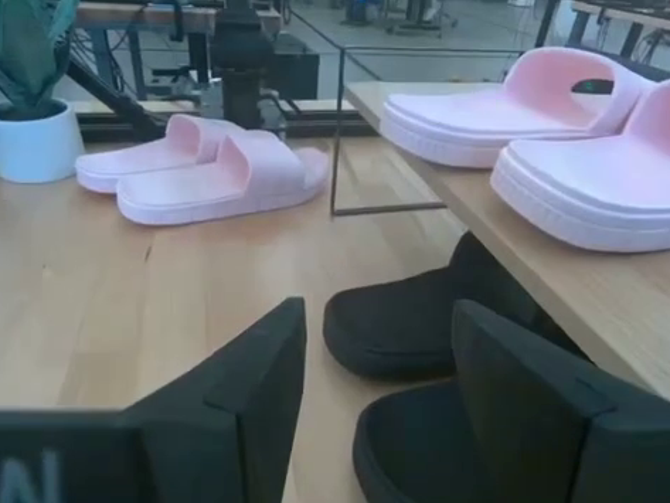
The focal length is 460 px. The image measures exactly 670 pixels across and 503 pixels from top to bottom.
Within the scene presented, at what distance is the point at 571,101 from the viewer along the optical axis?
35.9 cm

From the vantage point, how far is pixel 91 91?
2.073ft

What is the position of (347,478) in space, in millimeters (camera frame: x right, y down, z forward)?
(8, 145, 296)

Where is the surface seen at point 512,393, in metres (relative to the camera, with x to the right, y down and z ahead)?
(0.030, 0.024, 0.077)

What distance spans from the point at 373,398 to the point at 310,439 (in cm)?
5.8

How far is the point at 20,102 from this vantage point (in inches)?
21.45

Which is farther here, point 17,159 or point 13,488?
point 17,159

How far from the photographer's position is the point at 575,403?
62 mm

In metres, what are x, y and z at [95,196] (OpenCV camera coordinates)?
(-0.283, -0.065, 0.547)

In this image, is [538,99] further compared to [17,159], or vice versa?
[17,159]

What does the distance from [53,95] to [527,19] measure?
471.0cm

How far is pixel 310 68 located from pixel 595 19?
232.1 centimetres

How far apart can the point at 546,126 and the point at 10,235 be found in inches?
19.86

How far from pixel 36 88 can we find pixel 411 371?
527 millimetres

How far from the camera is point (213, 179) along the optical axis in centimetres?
53.1

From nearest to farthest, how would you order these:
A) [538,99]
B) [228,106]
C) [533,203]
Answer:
[533,203] < [538,99] < [228,106]

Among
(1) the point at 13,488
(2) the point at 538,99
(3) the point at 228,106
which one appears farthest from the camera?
(3) the point at 228,106

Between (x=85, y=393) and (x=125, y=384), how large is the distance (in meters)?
0.026

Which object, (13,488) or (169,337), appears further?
(169,337)

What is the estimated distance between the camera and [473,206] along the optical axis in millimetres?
273

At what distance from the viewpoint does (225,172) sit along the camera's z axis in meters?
0.543

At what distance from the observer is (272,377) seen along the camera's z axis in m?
0.078

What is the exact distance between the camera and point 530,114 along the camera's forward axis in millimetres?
355
